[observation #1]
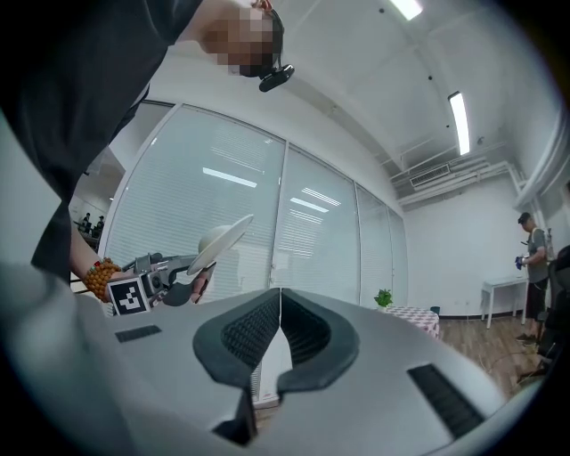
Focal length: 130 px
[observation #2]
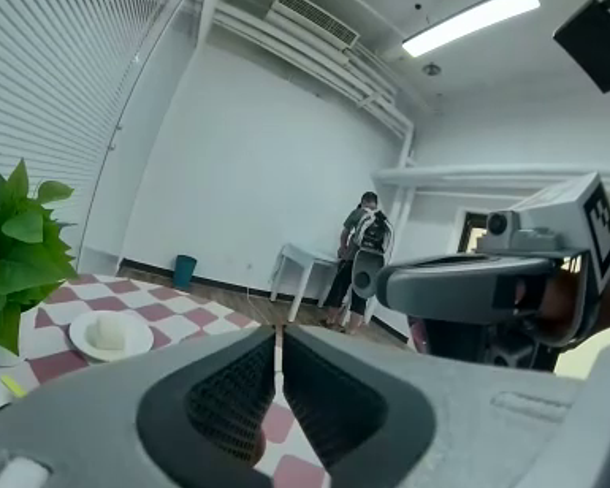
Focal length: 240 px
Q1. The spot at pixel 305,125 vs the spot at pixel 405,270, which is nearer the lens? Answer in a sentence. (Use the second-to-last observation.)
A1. That's the spot at pixel 305,125.

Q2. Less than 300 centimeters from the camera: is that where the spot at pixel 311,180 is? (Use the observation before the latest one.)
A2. Yes.

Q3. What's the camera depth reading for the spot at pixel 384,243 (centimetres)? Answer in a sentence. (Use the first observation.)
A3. It's 186 centimeters away.

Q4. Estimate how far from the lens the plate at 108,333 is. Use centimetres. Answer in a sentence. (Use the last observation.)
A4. It's roughly 33 centimeters from the lens.

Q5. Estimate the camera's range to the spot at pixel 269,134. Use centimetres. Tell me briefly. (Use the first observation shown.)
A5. Looks like 120 centimeters.

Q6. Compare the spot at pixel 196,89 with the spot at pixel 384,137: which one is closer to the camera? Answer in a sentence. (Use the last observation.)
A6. The closer one is the spot at pixel 196,89.

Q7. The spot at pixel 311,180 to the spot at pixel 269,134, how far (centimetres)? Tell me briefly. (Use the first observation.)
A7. About 63 centimeters, straight-line.

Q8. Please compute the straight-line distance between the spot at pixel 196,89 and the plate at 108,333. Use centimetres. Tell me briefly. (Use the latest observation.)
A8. Somewhere around 253 centimeters.

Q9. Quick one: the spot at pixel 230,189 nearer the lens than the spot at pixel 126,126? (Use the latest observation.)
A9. No.

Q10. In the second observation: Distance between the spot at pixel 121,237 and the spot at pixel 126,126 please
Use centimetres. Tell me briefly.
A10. Straight line: 115 centimeters.

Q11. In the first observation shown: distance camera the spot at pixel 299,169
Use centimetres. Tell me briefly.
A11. Depth: 128 centimeters.

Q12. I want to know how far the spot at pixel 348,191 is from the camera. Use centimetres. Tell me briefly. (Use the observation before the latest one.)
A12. Somewhere near 162 centimeters.

